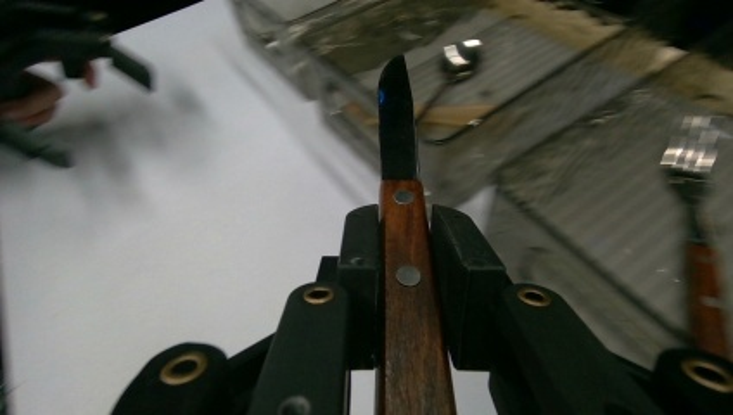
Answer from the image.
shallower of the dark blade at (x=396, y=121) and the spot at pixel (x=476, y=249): spot at pixel (x=476, y=249)
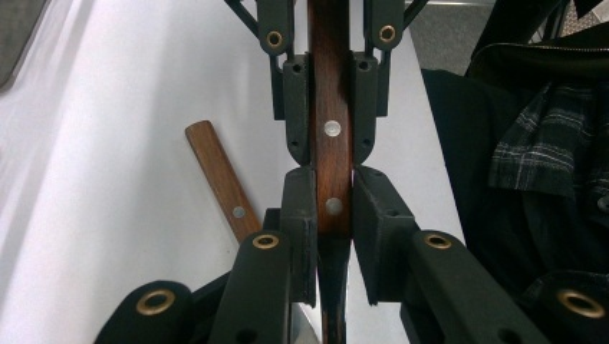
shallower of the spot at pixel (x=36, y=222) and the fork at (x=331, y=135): fork at (x=331, y=135)
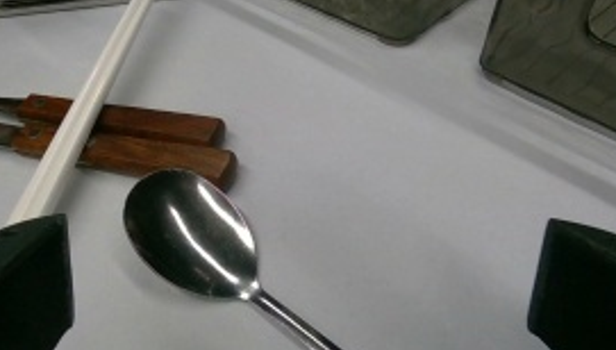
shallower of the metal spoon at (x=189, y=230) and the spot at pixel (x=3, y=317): spot at pixel (x=3, y=317)
